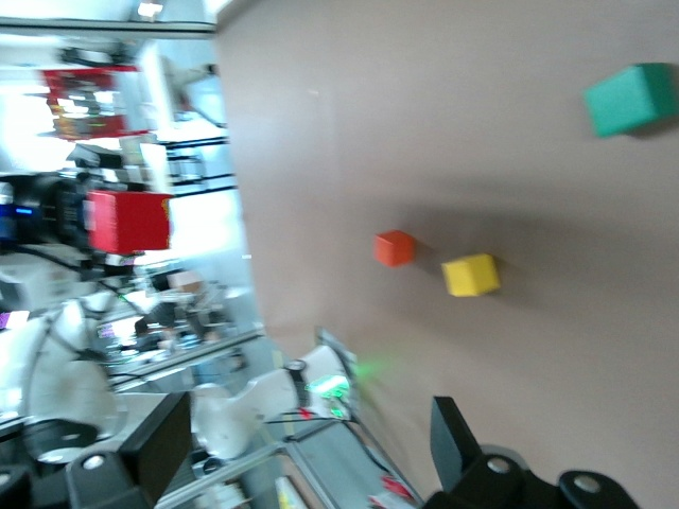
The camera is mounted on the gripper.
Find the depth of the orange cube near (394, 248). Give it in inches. 28.8 inches.
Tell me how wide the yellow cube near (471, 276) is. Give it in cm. About 7.4 centimetres across.
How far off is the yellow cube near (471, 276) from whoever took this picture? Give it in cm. About 58.2 centimetres from the camera.
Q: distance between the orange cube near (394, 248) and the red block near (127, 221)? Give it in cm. Around 46.5 centimetres.
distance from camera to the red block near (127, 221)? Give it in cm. 36.3 centimetres from the camera.
